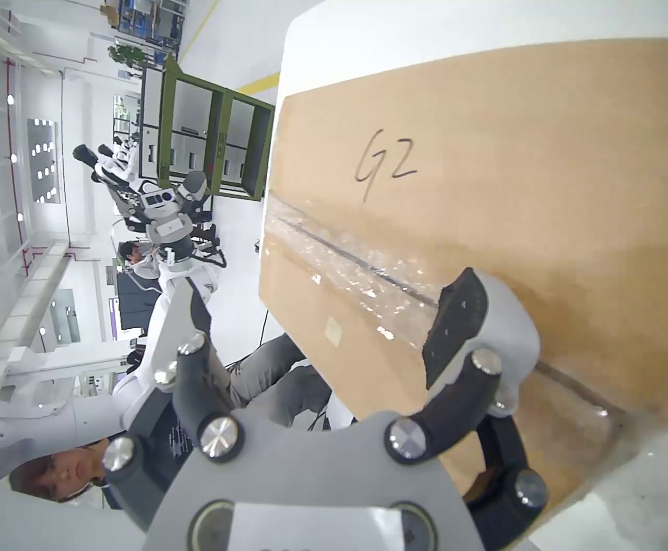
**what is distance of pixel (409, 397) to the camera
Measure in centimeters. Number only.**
14.8

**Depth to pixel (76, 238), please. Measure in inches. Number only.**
186.7

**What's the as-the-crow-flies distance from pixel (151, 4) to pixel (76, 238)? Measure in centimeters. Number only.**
442.2

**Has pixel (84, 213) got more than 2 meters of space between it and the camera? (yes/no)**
Yes.

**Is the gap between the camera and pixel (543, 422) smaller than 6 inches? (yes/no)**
Yes.

